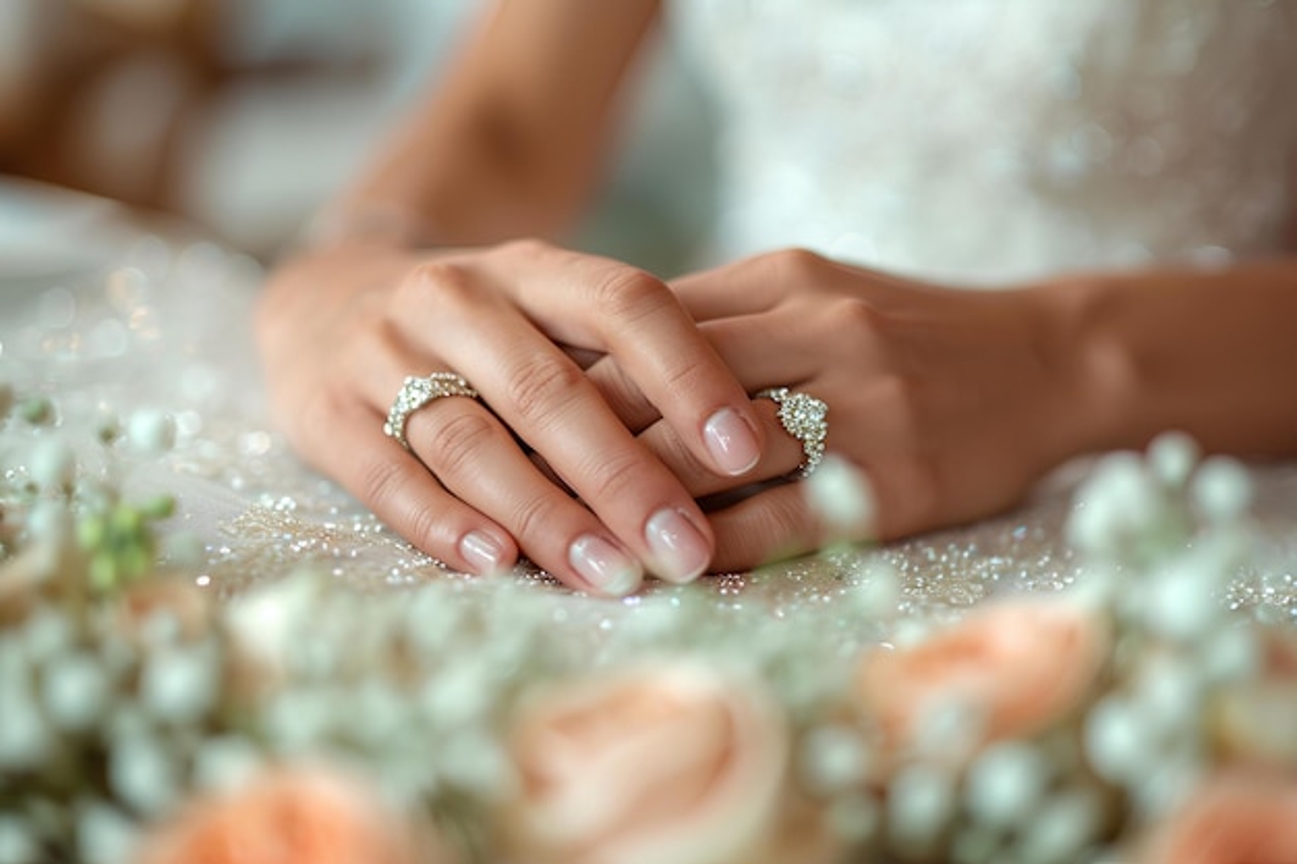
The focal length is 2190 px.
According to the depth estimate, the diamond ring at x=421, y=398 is sixty-three centimetres from the camera.
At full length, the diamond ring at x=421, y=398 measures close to three centimetres.
